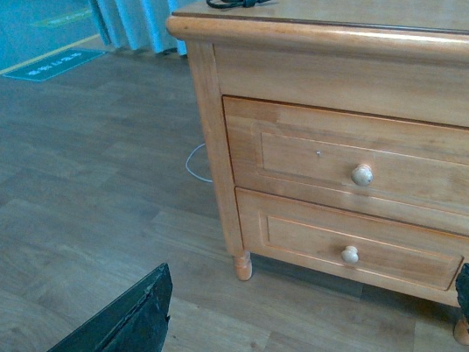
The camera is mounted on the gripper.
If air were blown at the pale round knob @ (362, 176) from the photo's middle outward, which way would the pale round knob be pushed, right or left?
right
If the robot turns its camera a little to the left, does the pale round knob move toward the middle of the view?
no
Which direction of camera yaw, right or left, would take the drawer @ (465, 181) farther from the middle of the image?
left
